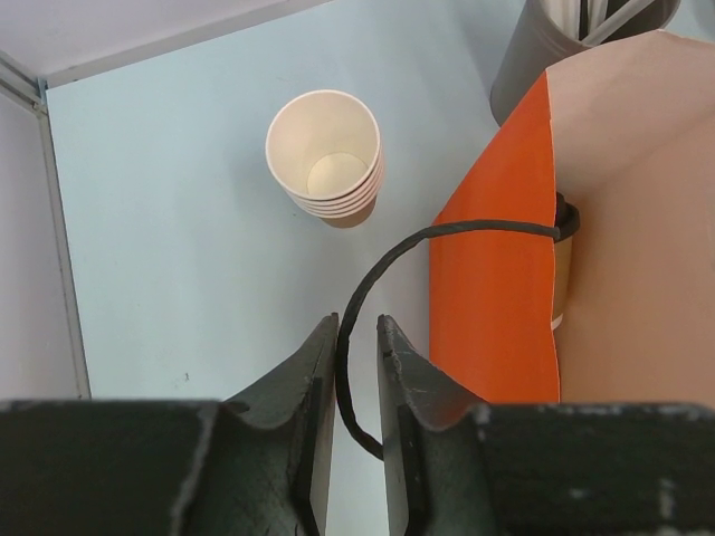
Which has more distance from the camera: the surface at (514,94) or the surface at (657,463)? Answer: the surface at (514,94)
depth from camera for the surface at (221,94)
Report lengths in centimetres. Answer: 50.0 cm
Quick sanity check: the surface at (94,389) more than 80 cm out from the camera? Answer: no
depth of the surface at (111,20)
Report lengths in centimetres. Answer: 49.1 cm
